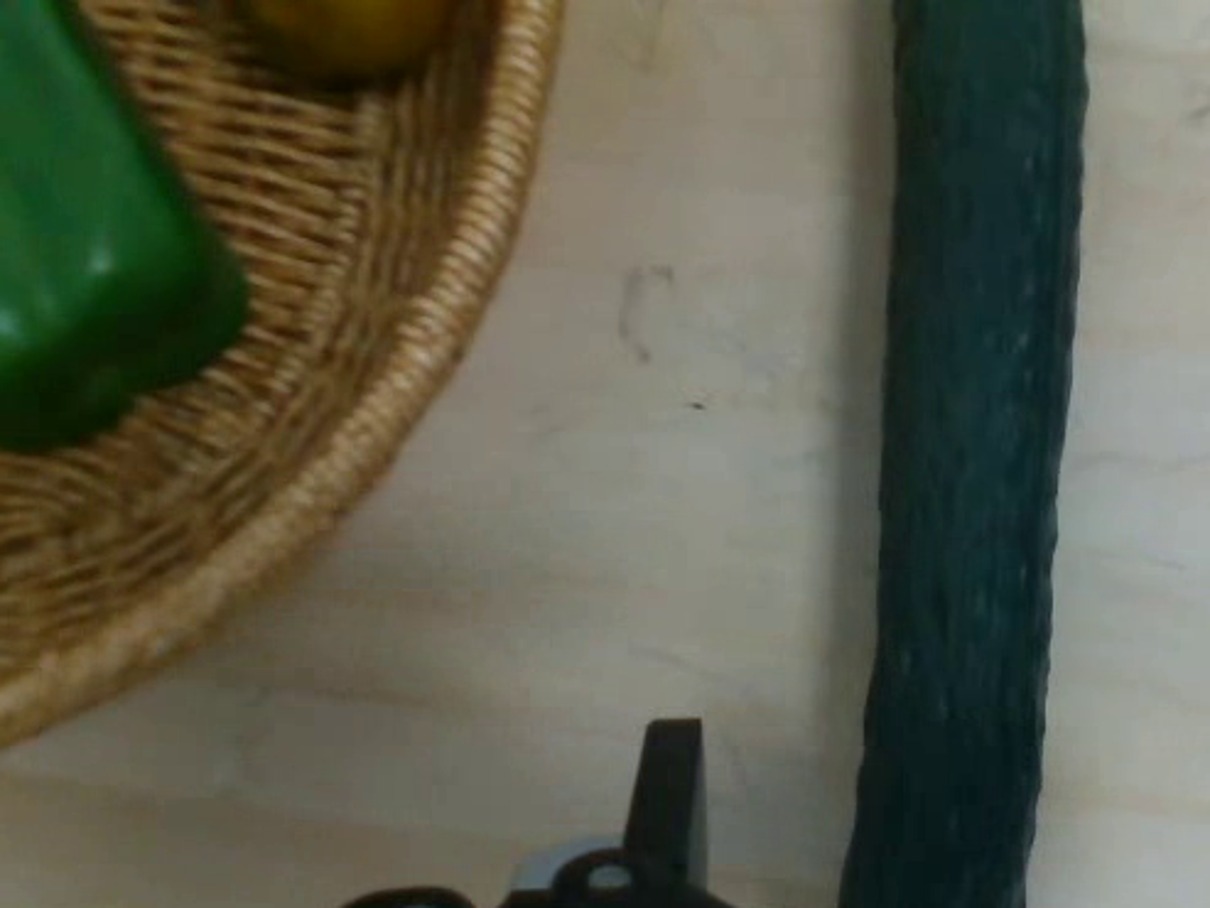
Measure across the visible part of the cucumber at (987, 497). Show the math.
Real size ≈ 3.3 cm
Edge pixels: (879, 491), (1053, 501)
Size in the image = sqrt((1053 - 879)^2 + (501 - 491)^2) = 174 px
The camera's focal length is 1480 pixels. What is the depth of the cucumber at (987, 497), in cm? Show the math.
Depth = focal length * real size / size in the image = 1480 * 3.3 / 174 = 28.1 cm
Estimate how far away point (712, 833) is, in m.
0.30
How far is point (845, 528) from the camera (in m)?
0.31
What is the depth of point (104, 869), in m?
0.29
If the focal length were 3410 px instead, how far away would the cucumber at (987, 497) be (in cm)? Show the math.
Depth = focal length * real size / size in the image = 3410 * 3.3 / 174 = 64.7 cm
